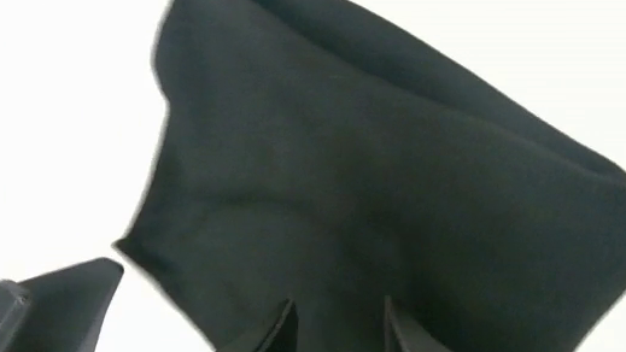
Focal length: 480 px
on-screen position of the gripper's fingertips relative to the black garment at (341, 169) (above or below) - Below.
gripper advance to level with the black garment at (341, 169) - 4.7 cm.
